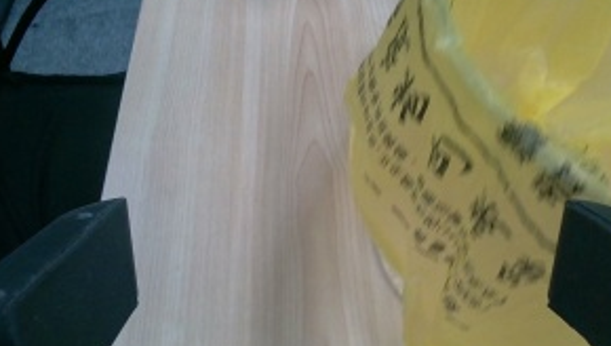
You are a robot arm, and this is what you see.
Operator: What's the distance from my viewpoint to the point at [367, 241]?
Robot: 26.5 cm
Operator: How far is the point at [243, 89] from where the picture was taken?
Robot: 31.7 cm
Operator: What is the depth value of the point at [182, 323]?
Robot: 23.5 cm
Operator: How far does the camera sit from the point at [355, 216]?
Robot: 27.3 cm
